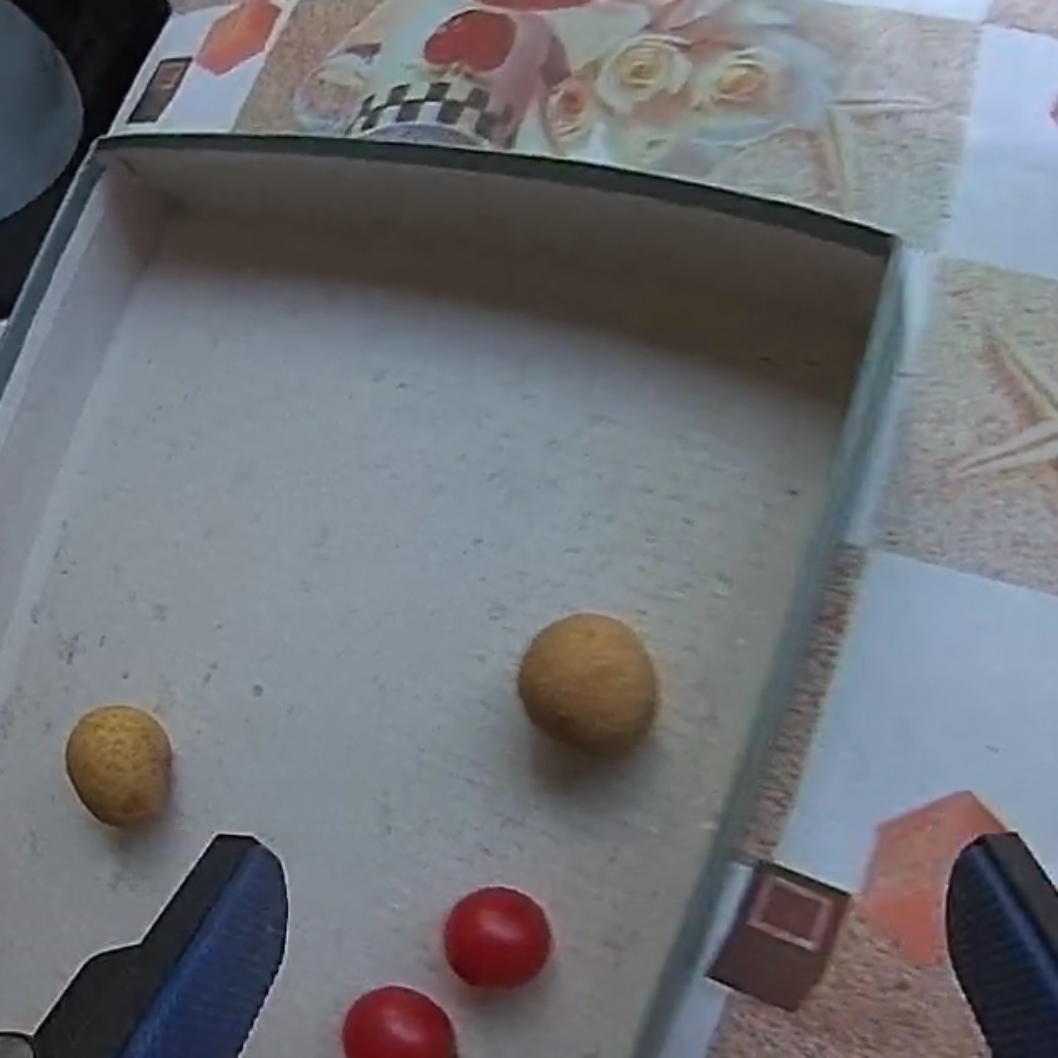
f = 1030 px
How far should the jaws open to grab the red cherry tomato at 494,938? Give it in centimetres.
2.0cm

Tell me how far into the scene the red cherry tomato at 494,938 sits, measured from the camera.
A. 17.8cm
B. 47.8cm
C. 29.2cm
A

